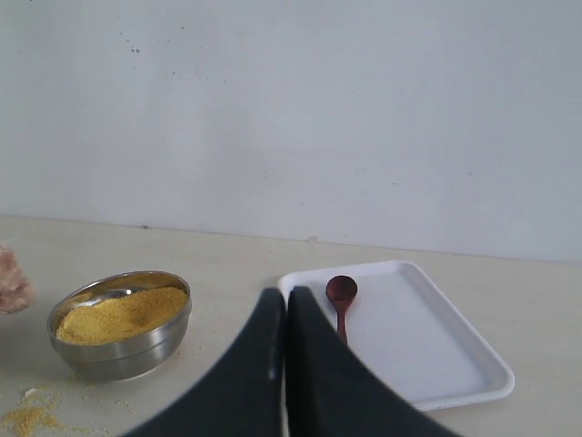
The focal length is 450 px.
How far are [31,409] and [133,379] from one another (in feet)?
0.305

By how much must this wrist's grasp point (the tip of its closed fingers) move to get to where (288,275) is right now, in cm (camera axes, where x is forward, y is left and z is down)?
(49.9, 0.0, 7.3)

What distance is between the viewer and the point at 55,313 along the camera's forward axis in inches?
18.38

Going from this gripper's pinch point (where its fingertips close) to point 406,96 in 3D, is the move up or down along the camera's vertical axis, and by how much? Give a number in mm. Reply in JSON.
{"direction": "up", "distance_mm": 172}

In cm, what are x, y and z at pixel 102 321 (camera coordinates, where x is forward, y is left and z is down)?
(48.5, 20.0, 13.1)

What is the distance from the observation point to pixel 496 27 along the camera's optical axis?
551 mm

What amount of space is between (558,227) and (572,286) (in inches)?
3.28

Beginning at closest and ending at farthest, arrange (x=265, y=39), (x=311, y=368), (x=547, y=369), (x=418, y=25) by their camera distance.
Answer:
(x=311, y=368) → (x=547, y=369) → (x=418, y=25) → (x=265, y=39)

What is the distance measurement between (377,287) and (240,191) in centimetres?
28.7

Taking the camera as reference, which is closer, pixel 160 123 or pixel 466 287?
pixel 466 287

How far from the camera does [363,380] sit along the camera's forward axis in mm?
75

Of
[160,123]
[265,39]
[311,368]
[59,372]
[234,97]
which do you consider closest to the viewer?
[311,368]

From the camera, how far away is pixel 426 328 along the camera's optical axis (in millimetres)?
513

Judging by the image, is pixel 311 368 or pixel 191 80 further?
pixel 191 80

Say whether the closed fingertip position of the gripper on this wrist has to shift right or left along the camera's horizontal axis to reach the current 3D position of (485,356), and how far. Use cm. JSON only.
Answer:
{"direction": "right", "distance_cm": 19.8}

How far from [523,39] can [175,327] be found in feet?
1.704

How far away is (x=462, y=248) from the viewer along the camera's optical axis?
2.211 ft

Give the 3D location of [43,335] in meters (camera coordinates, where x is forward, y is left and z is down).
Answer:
(0.541, 0.294, 0.163)

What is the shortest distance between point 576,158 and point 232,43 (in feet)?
1.617

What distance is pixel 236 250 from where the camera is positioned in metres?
0.737

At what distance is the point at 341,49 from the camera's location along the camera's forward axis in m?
0.619

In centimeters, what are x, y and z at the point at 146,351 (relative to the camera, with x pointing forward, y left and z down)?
(42.9, 13.5, 14.5)

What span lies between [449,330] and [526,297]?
130mm

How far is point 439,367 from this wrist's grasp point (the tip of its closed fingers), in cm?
38.8

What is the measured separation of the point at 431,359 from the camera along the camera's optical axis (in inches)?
18.22

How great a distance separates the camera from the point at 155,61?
0.716m

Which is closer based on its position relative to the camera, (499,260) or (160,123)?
(499,260)
